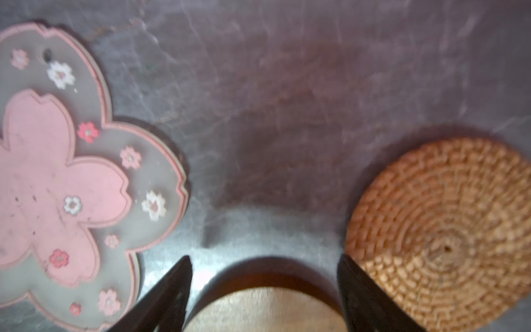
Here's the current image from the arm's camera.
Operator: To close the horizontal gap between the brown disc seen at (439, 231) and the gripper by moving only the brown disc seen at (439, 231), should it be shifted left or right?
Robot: left
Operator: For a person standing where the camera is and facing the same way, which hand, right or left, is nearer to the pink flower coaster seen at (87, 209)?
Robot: left
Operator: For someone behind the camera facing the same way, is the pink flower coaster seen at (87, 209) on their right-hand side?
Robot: no
